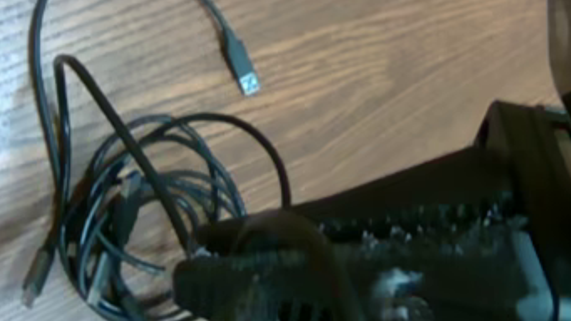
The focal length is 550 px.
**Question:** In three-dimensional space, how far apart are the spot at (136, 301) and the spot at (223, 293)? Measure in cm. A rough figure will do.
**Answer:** 25 cm.

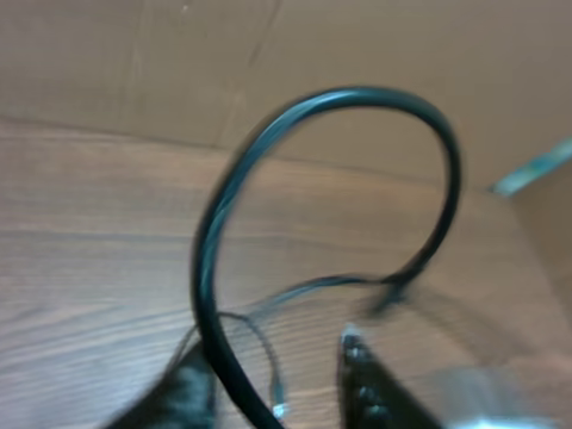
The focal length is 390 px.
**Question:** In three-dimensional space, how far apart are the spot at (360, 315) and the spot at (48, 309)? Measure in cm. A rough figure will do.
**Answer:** 41 cm.

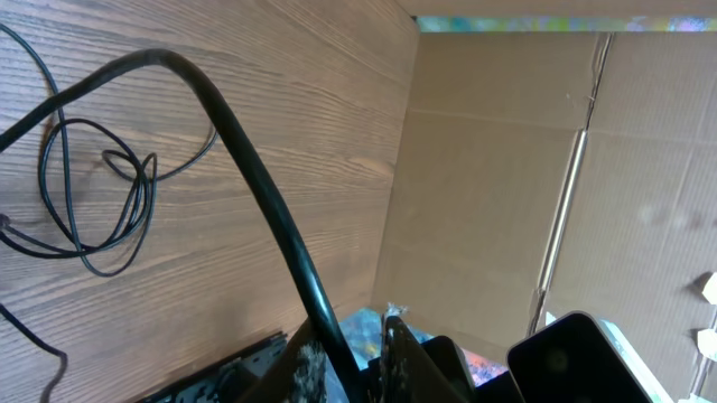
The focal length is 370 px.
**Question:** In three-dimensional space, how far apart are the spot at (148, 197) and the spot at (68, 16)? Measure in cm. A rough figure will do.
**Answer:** 20 cm.

